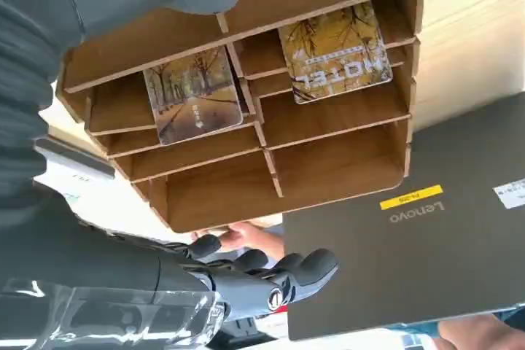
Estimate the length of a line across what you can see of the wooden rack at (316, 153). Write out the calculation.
Physical size ≈ 21.6 cm
Edge pixels: (86, 129), (414, 94)
Size in the image = √((414 - 86)² + (129 - 94)²) = 330 px
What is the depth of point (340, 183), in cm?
26.1
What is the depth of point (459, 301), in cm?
31.8
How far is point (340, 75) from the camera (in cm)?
18.0
